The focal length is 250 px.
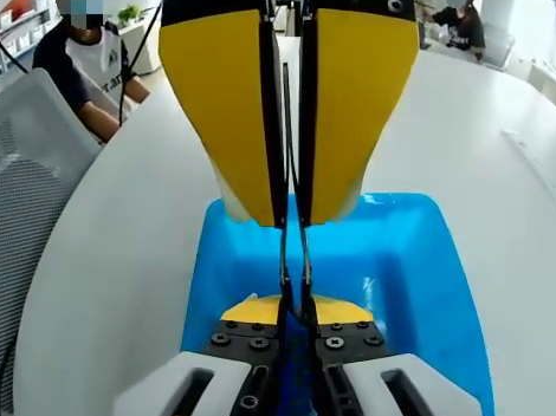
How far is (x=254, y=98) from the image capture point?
0.04 metres

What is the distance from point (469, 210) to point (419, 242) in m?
0.10

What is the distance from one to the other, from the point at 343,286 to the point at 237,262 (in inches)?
2.54

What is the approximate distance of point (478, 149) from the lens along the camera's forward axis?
22.7 centimetres

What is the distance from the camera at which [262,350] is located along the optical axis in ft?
0.23

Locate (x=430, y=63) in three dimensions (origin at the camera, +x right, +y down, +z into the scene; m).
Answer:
(0.366, -0.348, 0.450)

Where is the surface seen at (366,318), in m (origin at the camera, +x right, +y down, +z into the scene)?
(0.032, 0.043, 0.085)

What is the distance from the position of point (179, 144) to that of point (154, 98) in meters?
0.17

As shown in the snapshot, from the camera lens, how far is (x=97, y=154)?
258 mm

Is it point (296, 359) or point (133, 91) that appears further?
point (133, 91)

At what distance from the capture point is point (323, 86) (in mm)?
43

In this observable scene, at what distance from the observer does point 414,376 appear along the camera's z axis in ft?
0.16

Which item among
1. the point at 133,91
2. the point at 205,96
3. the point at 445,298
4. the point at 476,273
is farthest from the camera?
the point at 133,91

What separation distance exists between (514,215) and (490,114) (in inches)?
9.88

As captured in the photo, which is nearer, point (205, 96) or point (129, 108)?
point (205, 96)

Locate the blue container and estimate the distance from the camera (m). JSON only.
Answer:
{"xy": [405, 249], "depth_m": 0.143}

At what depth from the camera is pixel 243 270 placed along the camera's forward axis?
5.53 inches

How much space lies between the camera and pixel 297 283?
0.15 meters

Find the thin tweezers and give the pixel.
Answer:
(283, 249)
